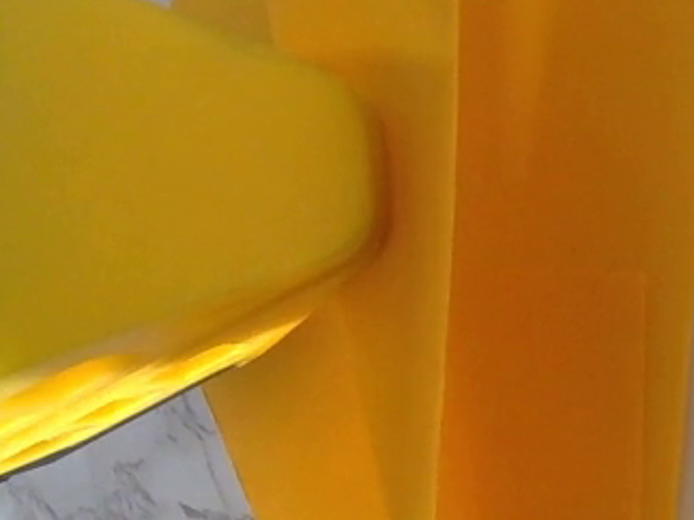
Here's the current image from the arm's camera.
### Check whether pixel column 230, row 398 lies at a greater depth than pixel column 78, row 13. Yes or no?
yes

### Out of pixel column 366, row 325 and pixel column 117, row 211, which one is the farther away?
pixel column 366, row 325

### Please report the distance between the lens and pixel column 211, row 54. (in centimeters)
6.8 centimeters

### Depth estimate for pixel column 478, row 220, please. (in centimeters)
9.7 centimeters

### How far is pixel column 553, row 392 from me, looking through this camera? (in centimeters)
9.0 centimeters

